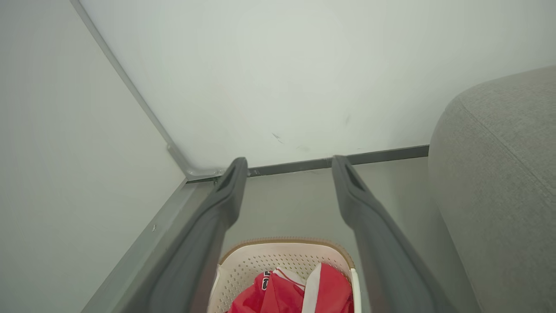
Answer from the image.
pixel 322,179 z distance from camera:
84 centimeters.
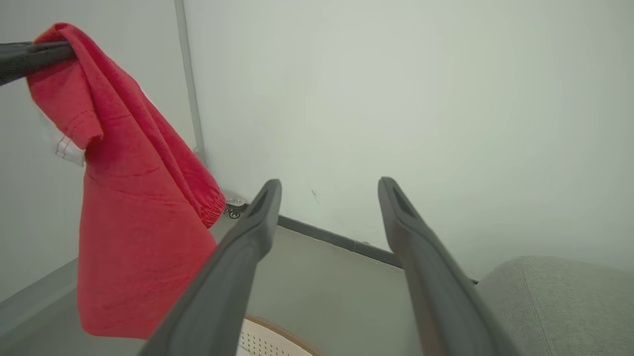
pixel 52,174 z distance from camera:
54 centimeters.
